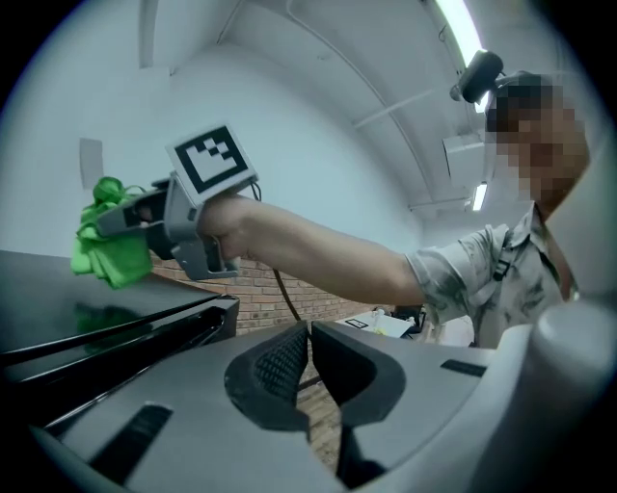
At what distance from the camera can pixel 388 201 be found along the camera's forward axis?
2078 mm

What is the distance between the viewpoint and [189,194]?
0.099m

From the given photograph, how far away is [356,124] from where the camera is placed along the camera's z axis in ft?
4.737

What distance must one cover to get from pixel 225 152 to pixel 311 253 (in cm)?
13.7

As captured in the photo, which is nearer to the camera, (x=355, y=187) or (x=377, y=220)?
(x=355, y=187)

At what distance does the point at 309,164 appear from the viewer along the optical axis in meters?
1.092

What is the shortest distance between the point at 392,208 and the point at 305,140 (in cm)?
182.9

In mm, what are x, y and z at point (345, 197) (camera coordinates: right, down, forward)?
(367, -493, 1374)

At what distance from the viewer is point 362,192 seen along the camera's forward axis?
62.42 inches

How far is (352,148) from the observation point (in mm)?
1476

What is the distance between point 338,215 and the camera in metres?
1.310

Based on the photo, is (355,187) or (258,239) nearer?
(258,239)

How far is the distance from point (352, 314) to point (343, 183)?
4.892 ft

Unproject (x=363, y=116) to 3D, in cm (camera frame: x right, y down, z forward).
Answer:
(67.4, -159.4, 135.2)

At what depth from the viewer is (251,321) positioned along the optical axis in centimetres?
90.6

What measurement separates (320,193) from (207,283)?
1054mm

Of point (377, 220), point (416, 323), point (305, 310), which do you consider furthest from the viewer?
point (416, 323)

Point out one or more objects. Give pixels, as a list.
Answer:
- cloth (112, 246)
